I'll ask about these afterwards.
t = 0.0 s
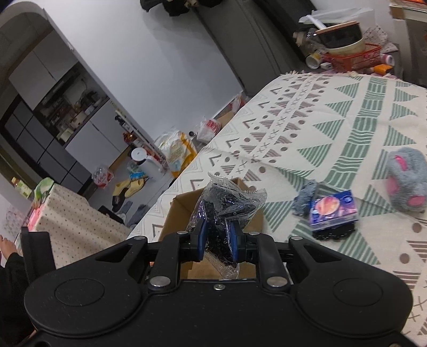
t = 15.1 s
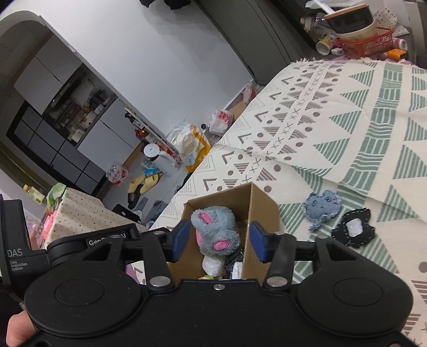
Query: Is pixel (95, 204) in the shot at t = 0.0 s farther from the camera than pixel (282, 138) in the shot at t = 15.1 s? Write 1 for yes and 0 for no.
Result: 1
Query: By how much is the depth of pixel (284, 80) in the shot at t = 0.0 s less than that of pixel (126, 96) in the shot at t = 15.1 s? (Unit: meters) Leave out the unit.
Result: 0.53
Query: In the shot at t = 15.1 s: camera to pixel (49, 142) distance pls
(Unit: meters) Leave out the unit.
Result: 2.03
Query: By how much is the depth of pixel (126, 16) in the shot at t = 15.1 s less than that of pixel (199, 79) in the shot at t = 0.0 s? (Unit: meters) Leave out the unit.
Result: 0.51
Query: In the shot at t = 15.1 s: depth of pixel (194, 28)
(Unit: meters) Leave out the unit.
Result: 1.17
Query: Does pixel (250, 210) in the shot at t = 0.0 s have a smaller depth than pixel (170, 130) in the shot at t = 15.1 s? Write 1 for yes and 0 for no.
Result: 1
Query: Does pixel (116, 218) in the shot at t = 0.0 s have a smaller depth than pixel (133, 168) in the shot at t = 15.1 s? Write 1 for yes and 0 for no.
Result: 1
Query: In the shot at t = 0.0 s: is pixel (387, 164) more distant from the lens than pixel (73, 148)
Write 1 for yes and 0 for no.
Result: 0
